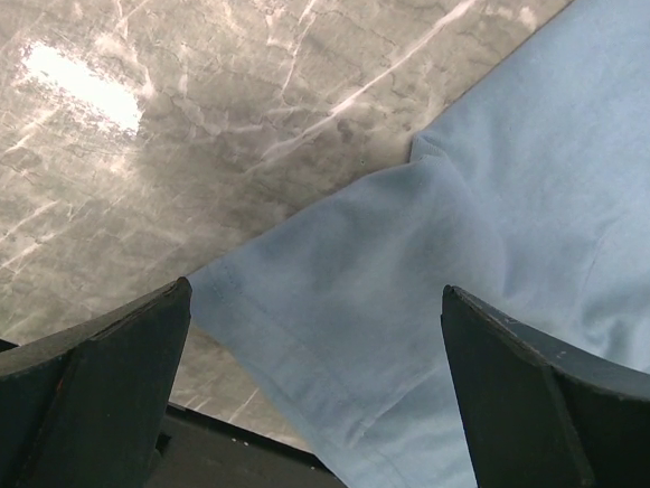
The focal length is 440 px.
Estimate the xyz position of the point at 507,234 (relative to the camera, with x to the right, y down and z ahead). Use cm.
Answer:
(8.0, -0.4, 19.1)

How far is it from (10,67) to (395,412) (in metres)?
0.22

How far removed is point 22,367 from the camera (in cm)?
7.7

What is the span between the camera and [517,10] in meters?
0.16

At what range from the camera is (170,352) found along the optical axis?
0.438ft

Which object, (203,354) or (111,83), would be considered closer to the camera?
(111,83)

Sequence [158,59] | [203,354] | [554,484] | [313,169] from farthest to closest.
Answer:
[203,354], [313,169], [158,59], [554,484]

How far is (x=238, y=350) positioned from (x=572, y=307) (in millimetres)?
160

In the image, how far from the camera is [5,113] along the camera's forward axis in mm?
145

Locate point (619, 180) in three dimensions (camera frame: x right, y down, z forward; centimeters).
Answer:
(12.7, -2.7, 18.5)

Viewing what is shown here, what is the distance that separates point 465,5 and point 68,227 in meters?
0.17

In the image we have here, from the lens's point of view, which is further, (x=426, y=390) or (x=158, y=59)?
(x=426, y=390)

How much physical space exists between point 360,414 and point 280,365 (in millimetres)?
54

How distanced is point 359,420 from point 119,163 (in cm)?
16.6

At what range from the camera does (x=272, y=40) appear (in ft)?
0.49

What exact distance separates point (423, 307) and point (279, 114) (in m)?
0.11

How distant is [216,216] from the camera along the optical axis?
17.0cm

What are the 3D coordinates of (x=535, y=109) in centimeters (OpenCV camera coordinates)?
(8.5, -5.4, 17.3)

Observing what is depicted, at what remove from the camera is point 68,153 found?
15.3 cm

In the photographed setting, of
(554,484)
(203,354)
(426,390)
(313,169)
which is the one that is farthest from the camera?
(426,390)

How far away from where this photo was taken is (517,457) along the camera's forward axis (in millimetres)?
88

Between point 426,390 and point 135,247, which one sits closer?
point 135,247

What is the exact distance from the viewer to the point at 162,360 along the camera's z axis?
0.13 m
